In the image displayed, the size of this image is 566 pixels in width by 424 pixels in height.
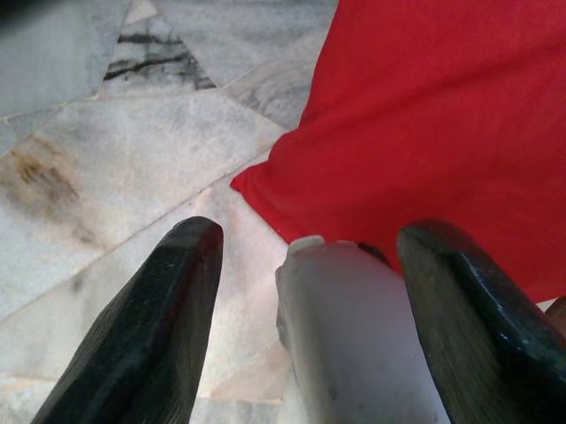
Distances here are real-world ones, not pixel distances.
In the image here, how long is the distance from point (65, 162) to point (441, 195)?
1.932 ft

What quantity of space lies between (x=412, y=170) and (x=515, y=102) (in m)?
0.093

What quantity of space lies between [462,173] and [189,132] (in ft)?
1.492

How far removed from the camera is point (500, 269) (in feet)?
0.226

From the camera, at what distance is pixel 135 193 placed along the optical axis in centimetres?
58.7

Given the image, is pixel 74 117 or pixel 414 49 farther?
pixel 74 117

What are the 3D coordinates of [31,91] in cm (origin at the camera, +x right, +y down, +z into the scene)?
(-44.8, -21.7, 62.5)

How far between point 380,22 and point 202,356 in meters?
0.288

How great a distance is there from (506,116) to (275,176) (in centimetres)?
30.0

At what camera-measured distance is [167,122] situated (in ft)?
1.996

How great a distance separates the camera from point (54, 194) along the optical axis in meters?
0.590

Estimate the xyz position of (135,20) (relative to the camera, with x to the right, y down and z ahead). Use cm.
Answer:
(-27.4, -35.4, 64.7)

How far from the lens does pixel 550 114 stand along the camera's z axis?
0.739 feet

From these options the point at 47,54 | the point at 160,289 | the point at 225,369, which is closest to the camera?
the point at 160,289

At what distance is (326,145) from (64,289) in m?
0.473

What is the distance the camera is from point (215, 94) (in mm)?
615

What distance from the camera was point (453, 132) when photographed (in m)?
0.269

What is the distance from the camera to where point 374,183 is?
34.4 cm

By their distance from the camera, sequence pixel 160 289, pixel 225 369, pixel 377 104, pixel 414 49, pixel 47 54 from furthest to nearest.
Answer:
pixel 47 54 > pixel 225 369 > pixel 377 104 > pixel 414 49 > pixel 160 289

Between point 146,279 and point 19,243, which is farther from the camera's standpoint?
point 19,243

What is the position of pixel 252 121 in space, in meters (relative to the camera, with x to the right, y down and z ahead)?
(-0.056, -0.157, 0.604)

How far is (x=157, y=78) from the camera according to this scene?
62.4cm

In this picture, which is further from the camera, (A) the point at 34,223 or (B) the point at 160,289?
(A) the point at 34,223
